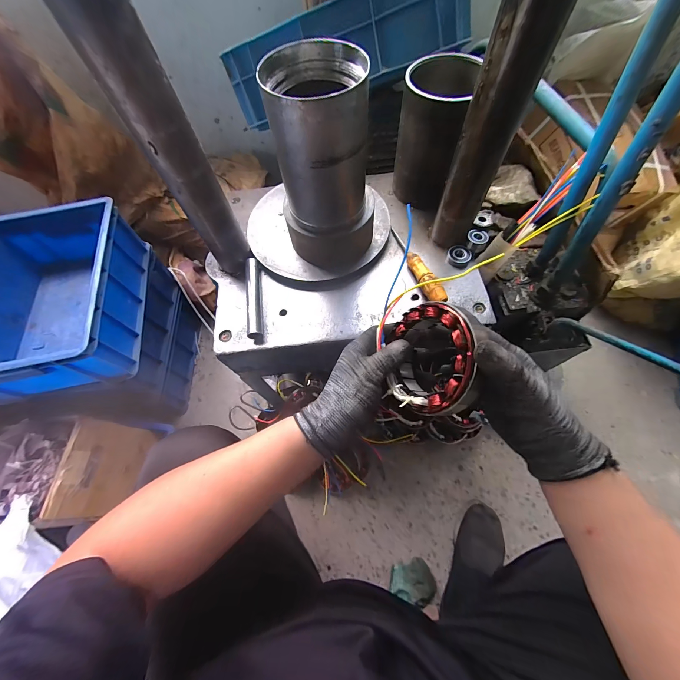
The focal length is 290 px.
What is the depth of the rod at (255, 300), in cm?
49.0
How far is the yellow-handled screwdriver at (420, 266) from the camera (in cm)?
49.8
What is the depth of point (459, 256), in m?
0.503
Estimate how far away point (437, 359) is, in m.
0.282
